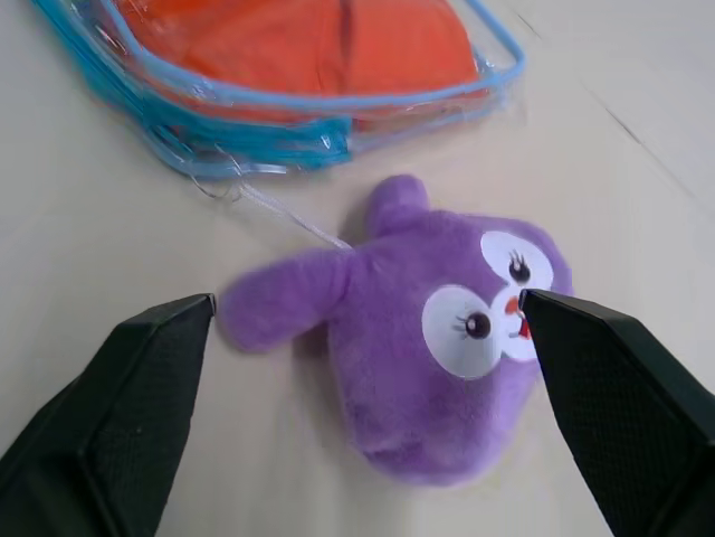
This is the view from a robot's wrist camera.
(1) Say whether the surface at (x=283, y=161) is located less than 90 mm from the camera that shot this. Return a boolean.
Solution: False
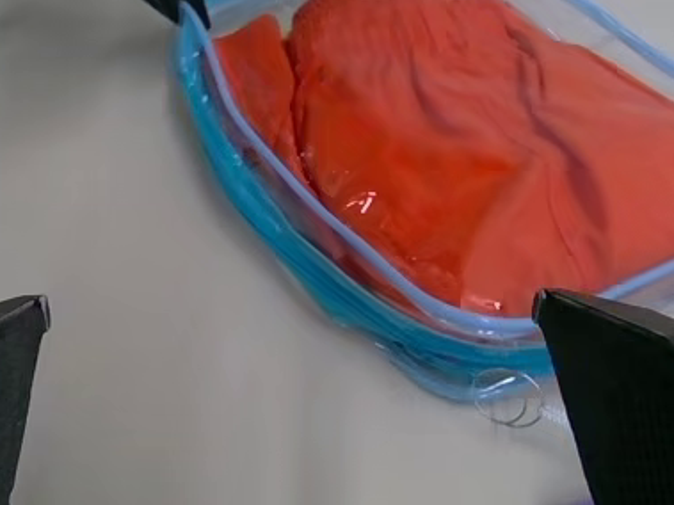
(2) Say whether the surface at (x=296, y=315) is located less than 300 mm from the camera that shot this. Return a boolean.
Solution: True
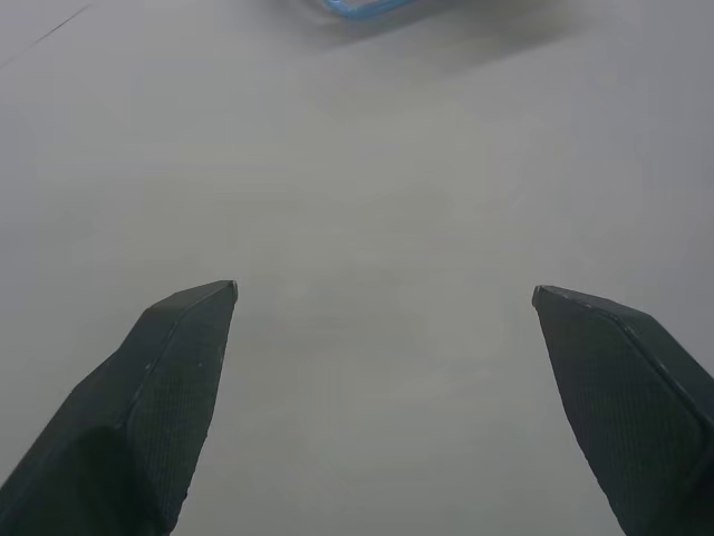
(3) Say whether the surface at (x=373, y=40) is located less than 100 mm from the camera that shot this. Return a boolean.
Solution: False
